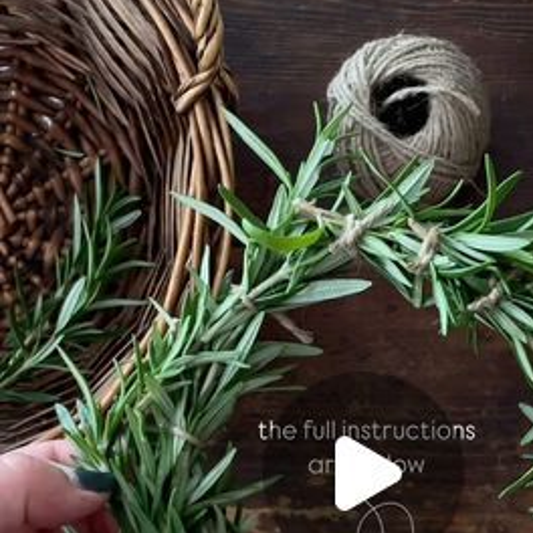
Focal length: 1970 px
<question>Width of the twine ball please. Reply in plain English.</question>
<answer>The span of the twine ball from edge to edge is 7.5 cm.</answer>
<question>Can you tell how far the twine ball is from the camera? Reply in plain English.</question>
<answer>The scene depth at the twine ball is 90.6 cm.</answer>
